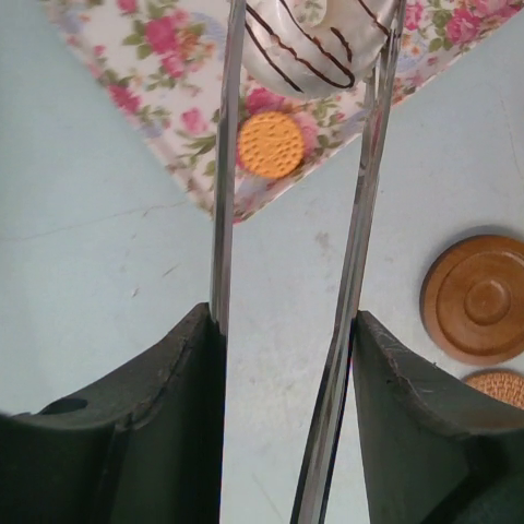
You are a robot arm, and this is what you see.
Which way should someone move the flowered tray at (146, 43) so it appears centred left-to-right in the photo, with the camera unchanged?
Right.
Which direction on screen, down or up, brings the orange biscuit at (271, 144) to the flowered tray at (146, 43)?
Up.
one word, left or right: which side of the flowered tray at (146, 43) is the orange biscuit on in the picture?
Right.
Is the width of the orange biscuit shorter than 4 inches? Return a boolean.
True
